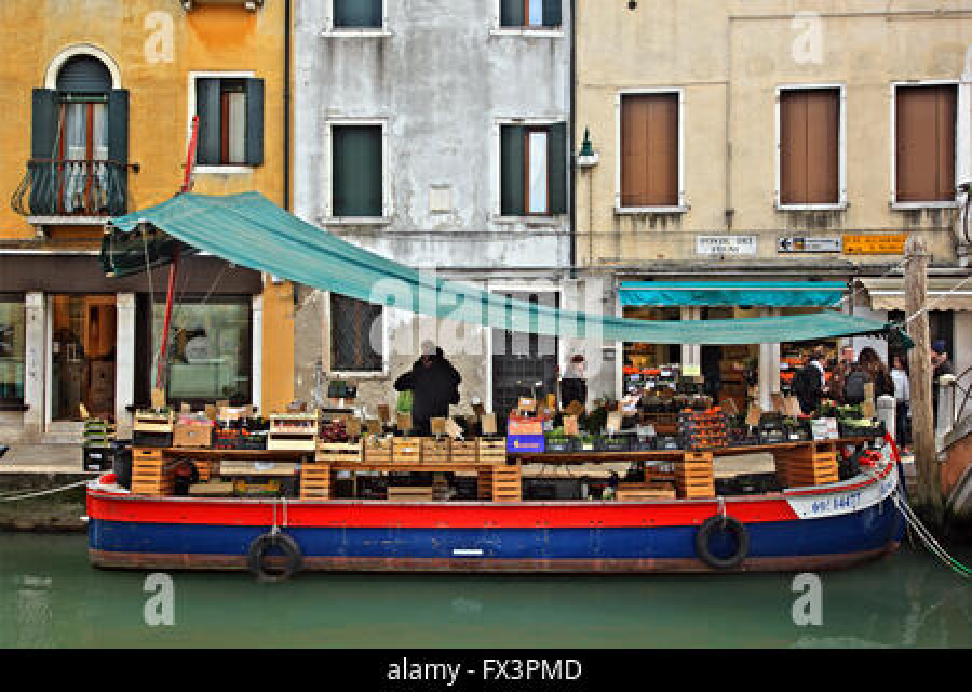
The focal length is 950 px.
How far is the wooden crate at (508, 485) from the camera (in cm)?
841.4
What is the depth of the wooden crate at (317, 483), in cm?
846.9
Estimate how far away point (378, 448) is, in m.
8.438
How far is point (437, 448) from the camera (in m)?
8.445
